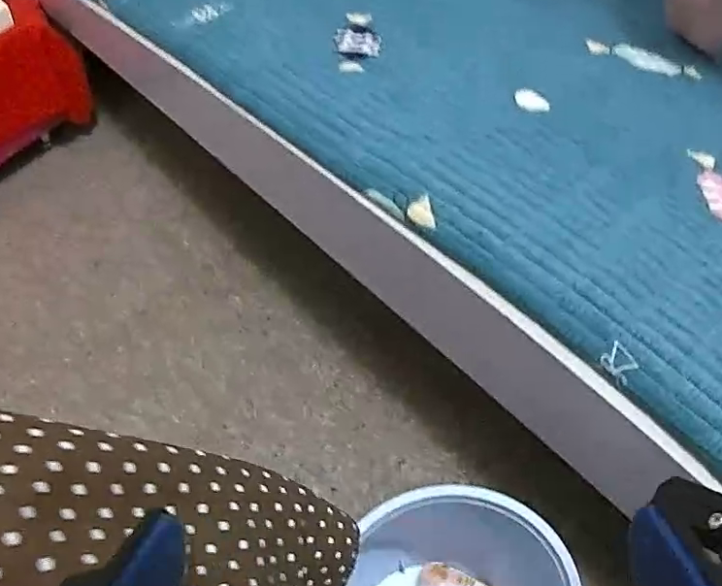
### what's the real distance the point at 236,344 to the point at 406,134
Tell me briefly.
Roughly 49.6 cm in a straight line.

### Please report the distance between the lens and the point at 209,355. Answer in a sentence.
I'd say 95.7 cm.

### Can you tell me whether the point at 217,323 or the point at 406,134 is closer to the camera? Tell me briefly.
The point at 406,134, I think.

### the point at 617,528 further than 40 cm from cam
Answer yes or no.
Yes

### How far does the point at 217,323 sit from the point at 617,528? Tell me briefly.
Straight line: 72.0 cm.

